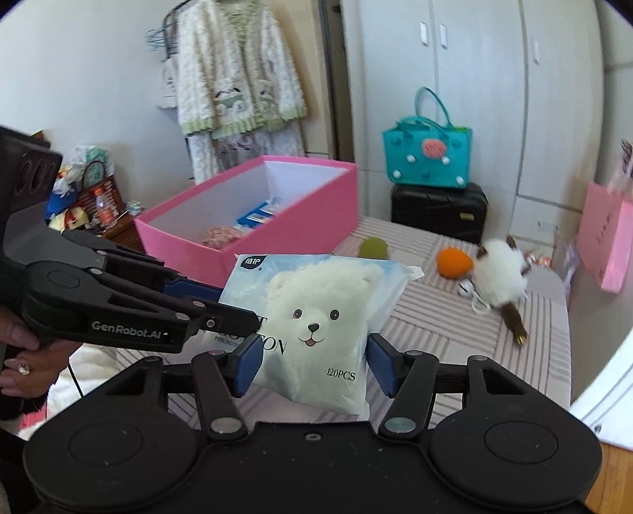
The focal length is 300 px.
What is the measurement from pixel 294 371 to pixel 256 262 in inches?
3.36

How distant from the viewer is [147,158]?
50.81 inches

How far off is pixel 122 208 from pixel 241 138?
0.686m

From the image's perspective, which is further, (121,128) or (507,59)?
(121,128)

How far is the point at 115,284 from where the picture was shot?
0.415 ft

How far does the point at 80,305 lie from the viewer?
90mm

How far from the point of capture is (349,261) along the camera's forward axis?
183 millimetres

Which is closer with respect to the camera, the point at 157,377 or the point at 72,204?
the point at 157,377

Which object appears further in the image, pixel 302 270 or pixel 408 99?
pixel 408 99

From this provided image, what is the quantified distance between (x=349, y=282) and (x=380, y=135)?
106.0cm

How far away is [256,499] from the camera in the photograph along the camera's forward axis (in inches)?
1.56

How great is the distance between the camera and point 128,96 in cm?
104.9

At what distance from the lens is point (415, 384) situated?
0.079 m

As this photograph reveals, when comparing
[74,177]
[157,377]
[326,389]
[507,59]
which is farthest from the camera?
[74,177]

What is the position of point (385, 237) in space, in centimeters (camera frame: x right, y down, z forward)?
(11.4, -5.9, 45.3)

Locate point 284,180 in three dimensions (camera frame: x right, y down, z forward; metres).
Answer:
(-0.051, -0.172, 0.519)

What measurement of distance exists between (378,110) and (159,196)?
1.190 m

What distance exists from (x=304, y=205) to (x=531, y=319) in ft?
1.019

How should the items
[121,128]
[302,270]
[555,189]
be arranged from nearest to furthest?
[302,270]
[555,189]
[121,128]

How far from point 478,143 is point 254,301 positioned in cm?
106.4

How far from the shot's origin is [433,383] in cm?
7.9

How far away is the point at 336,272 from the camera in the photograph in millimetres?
181

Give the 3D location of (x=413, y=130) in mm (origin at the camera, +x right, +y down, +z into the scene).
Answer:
(324, -465, 831)
